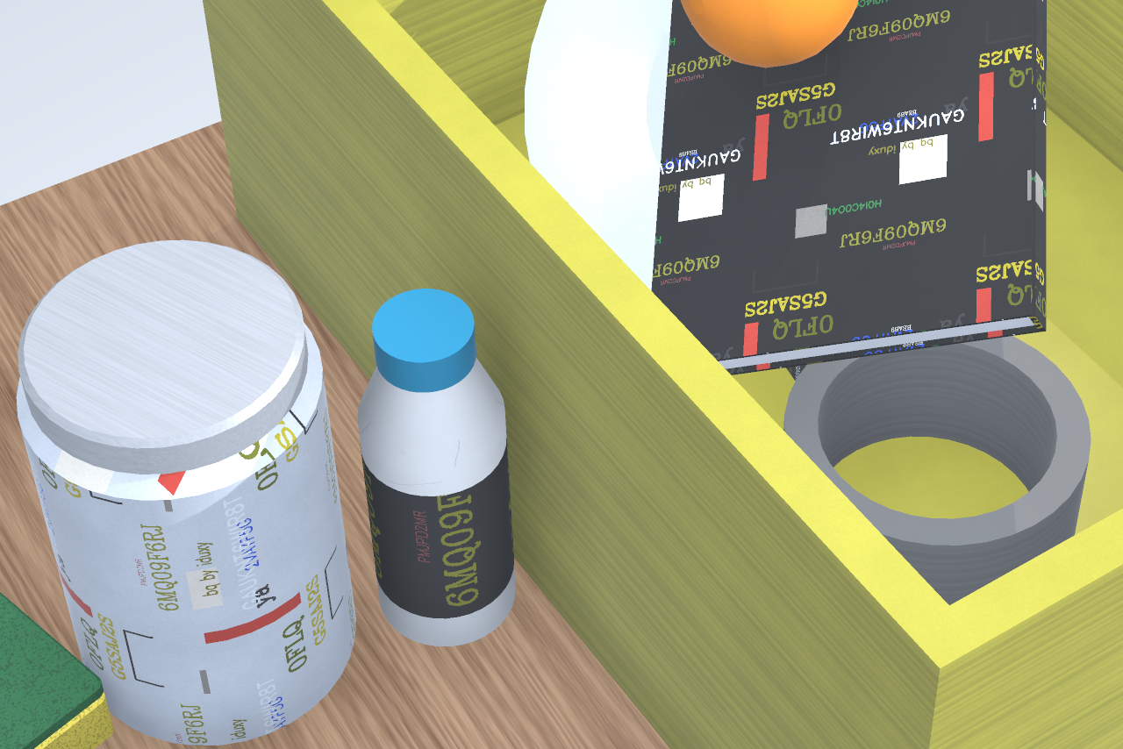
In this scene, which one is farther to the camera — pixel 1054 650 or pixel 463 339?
pixel 463 339

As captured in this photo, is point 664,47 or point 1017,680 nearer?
point 1017,680

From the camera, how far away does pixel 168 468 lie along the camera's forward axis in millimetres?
732

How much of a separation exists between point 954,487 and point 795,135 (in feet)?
0.438

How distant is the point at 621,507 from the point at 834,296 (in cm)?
10.4

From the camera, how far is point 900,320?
807mm

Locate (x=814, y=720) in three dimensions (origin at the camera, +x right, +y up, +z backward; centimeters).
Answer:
(6.8, -9.4, -71.6)

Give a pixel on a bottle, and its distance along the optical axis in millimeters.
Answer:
(436, 474), 792 millimeters

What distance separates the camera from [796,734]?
732 millimetres

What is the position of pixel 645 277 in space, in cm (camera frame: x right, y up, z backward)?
(2.9, 3.3, -91.4)

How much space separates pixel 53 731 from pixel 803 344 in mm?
259

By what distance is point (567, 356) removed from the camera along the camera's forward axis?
760mm

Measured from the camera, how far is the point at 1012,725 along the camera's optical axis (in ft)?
2.229

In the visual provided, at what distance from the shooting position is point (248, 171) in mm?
954

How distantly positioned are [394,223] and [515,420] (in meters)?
0.076

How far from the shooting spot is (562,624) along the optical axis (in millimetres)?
860

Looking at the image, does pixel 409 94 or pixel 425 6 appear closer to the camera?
pixel 409 94

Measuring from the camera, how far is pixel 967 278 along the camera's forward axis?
2.632 feet
